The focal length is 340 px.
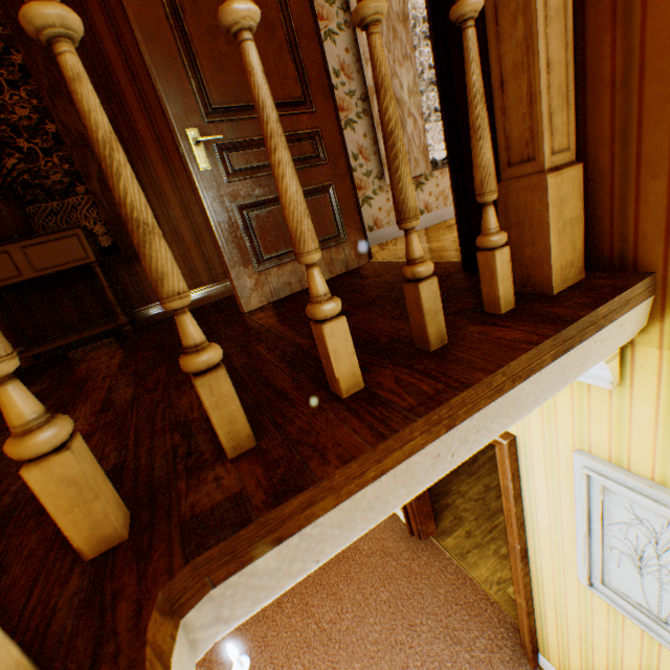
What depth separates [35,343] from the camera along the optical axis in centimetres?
266

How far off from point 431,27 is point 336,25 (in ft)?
8.73

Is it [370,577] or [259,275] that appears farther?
[370,577]

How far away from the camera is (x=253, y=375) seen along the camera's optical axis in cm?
131

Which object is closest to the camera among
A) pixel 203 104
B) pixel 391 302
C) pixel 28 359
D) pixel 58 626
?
pixel 58 626

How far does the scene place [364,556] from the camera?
4.19 meters

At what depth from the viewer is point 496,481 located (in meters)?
4.68

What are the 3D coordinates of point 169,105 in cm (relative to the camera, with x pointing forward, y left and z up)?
(201, 99, 138)

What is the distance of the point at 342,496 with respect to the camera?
727mm

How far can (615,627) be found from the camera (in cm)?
200

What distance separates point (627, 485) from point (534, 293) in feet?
3.46

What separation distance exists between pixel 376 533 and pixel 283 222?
4079 millimetres

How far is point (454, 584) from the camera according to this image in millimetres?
3631

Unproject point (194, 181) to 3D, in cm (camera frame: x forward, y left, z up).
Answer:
(217, 91, 99)

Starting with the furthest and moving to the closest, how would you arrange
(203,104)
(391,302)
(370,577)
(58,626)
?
(370,577) > (203,104) > (391,302) > (58,626)

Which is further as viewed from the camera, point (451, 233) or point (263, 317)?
point (451, 233)

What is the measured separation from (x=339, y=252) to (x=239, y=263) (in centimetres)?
88

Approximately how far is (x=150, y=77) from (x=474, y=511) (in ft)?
19.0

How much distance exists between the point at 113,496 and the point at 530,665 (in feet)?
13.0

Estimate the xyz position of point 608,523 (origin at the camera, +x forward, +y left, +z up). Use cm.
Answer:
(174, -142, -98)

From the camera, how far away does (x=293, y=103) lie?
2.45 meters

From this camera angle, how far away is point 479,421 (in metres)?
0.91

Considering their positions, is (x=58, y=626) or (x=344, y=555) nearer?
(x=58, y=626)
